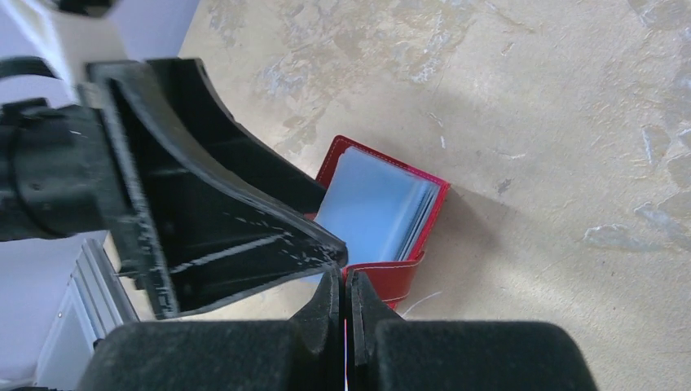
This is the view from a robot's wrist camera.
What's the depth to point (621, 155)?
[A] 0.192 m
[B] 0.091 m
A
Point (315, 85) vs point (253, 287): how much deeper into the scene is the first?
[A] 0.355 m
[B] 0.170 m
B
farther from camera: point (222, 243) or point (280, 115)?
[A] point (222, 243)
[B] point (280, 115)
B
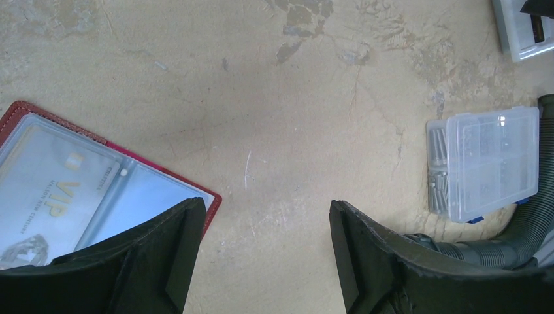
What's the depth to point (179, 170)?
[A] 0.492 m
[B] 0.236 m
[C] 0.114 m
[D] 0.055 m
B
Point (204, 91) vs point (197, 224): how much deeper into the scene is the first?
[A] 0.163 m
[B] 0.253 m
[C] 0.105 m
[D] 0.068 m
C
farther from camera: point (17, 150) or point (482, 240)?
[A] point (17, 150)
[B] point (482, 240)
B
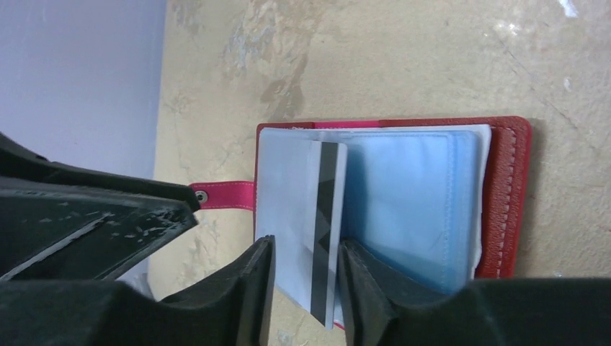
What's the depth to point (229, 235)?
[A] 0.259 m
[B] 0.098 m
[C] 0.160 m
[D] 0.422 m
A
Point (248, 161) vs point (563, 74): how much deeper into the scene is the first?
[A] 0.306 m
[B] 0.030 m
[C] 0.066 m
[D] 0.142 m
D
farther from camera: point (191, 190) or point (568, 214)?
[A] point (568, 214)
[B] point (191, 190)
B
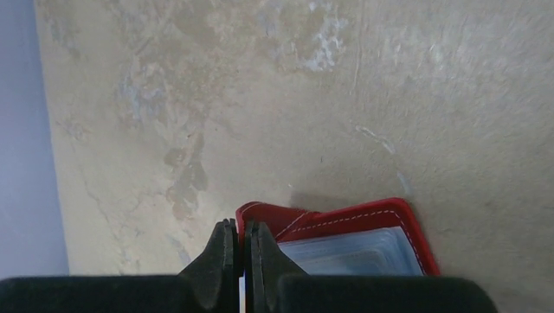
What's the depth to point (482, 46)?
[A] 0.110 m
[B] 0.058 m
A
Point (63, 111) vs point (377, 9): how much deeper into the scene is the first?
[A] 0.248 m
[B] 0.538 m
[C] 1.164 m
A
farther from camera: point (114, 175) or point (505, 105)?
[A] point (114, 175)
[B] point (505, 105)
A
